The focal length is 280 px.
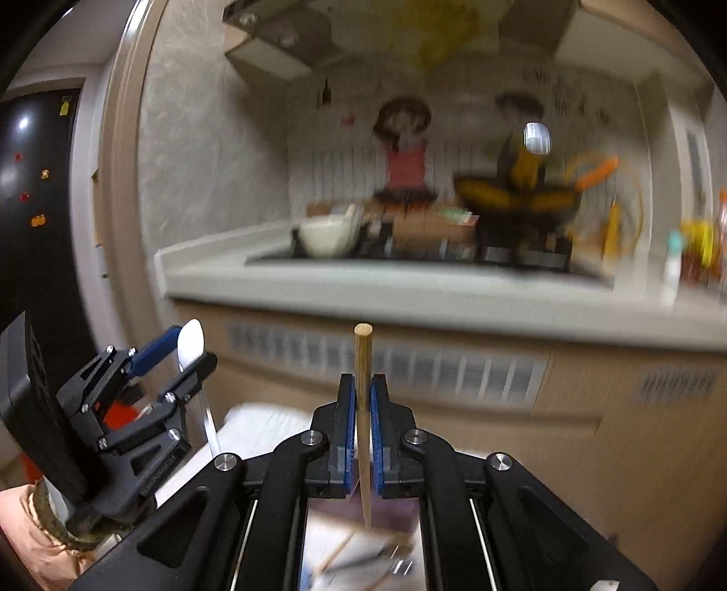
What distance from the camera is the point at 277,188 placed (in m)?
0.948

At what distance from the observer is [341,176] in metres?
0.924

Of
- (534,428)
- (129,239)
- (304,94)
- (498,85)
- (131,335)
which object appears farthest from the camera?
(304,94)

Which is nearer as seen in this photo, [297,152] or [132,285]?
[132,285]

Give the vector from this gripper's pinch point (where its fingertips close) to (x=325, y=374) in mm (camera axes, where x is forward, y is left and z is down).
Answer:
(357, 67, 82)

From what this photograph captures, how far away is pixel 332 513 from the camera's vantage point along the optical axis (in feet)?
1.071

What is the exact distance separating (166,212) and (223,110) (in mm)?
378

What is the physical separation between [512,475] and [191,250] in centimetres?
77.1

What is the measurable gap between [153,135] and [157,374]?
1.956 ft

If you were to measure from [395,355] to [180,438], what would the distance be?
0.338 metres

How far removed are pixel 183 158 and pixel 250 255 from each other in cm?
34.1

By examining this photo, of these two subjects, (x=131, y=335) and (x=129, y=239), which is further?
(x=131, y=335)

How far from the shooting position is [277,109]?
2.754ft

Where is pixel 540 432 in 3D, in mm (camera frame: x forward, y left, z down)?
(369, -301, 209)

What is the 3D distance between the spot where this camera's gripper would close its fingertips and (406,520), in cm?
28.9

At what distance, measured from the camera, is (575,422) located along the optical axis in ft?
1.133

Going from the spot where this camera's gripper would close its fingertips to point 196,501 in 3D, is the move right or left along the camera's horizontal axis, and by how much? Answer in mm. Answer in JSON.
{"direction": "left", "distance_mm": 43}

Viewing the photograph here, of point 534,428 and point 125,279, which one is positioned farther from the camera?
point 125,279

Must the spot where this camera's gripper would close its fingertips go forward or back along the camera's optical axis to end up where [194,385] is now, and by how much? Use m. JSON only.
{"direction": "forward", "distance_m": 0.025}

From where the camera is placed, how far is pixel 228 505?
0.163 ft

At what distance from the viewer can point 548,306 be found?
28.9 centimetres

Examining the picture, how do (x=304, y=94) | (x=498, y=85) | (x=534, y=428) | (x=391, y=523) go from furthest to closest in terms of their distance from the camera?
(x=304, y=94) → (x=498, y=85) → (x=534, y=428) → (x=391, y=523)

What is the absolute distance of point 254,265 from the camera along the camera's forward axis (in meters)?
0.488

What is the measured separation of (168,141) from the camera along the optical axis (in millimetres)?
485

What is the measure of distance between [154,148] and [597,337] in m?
0.933

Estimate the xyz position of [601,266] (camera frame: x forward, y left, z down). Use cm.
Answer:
(46.1, -54.7, -9.5)

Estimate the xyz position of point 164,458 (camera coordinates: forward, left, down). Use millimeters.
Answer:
(108, 108, 82)
